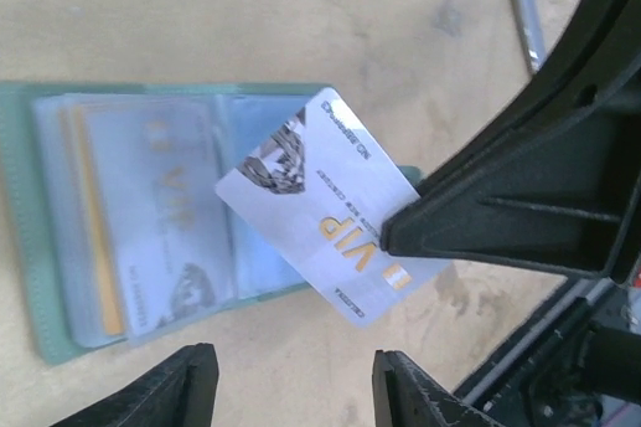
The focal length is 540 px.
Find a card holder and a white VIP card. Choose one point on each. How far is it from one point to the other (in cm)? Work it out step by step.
Card holder: pixel (63, 196), depth ≈ 19.7 cm
White VIP card: pixel (315, 188), depth ≈ 18.8 cm
Gap in the image plane ≈ 9.3 cm
Depth gap = 19.7 − 18.8 = 0.9 cm
Total distance = √(gap in the image plane² + depth gap²) = √(9.3² + 0.9²) = 9.3 cm
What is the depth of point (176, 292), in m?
0.223
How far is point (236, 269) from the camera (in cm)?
25.1
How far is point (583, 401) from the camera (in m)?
0.493
